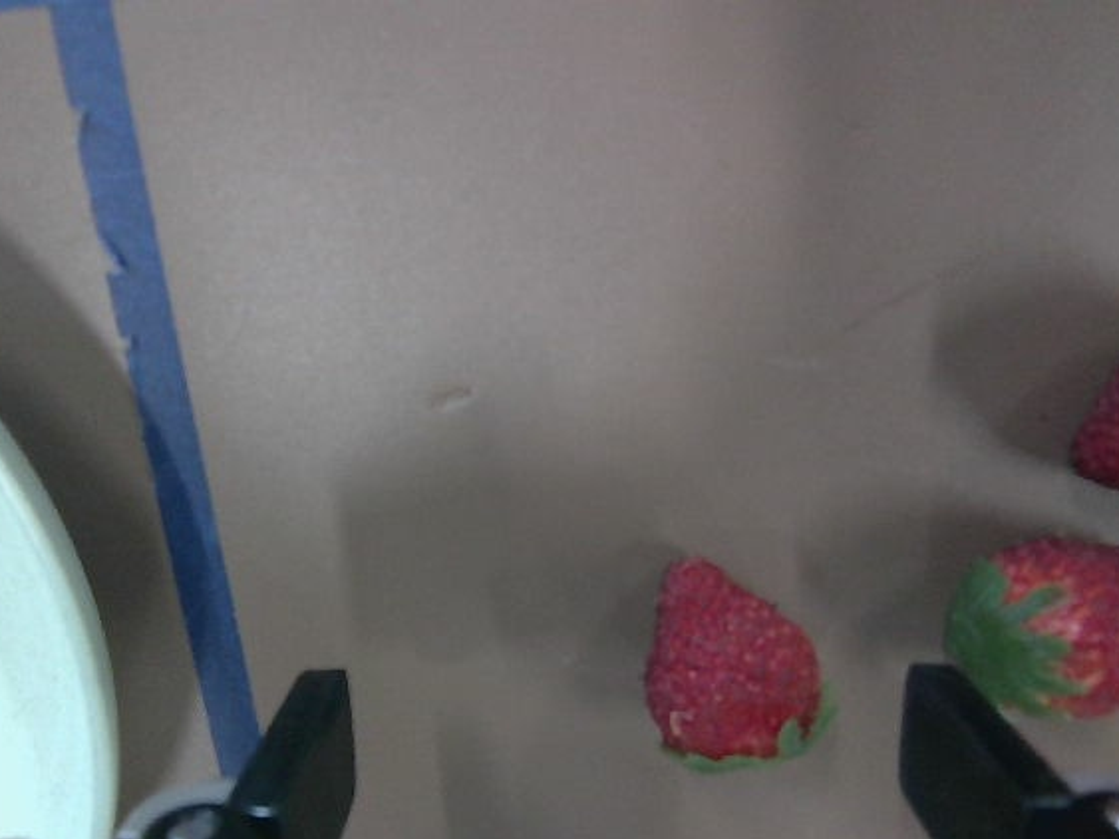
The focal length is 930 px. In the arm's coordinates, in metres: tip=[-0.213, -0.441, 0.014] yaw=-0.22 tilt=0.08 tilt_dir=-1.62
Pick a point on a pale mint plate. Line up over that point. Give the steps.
Pale mint plate: pixel (10, 686)
Going straight down, the gripper lands at: (619, 653)
Error right in the picture ≈ -0.109 m
Error up in the picture ≈ 0.001 m
Picture right, in the arm's axes = (cos(yaw), sin(yaw)) = (cos(-0.22), sin(-0.22)) = (0.976, -0.218)
Picture up, in the arm's axes = (-sin(yaw), cos(yaw)) = (0.218, 0.976)
Move = error right * picture right + error up * picture up = -0.109 * (0.976, -0.218) + 0.001 * (0.218, 0.976) = (-0.106, 0.025) m
Target = tip + move = (-0.213, -0.441) + (-0.106, 0.025) = (-0.319, -0.416) m
Length of the move = sqrt((-0.106)^2 + 0.025^2) = 0.109 m
Already lined up (within 0.02 m)? 0.109 >= 0.02, so no
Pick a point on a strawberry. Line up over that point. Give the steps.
Strawberry: pixel (1052, 631)
Going straight down, the gripper lands at: (619, 653)
Error right in the picture ≈ 0.067 m
Error up in the picture ≈ 0.016 m
Picture right, in the arm's axes = (cos(yaw), sin(yaw)) = (cos(-0.22), sin(-0.22)) = (0.976, -0.218)
Picture up, in the arm's axes = (-sin(yaw), cos(yaw)) = (0.218, 0.976)
Move = error right * picture right + error up * picture up = 0.067 * (0.976, -0.218) + 0.016 * (0.218, 0.976) = (0.069, 0.001) m
Target = tip + move = (-0.213, -0.441) + (0.069, 0.001) = (-0.144, -0.440) m
Length of the move = sqrt(0.069^2 + 0.001^2) = 0.069 m
Already lined up (within 0.02 m)? 0.069 >= 0.02, so no
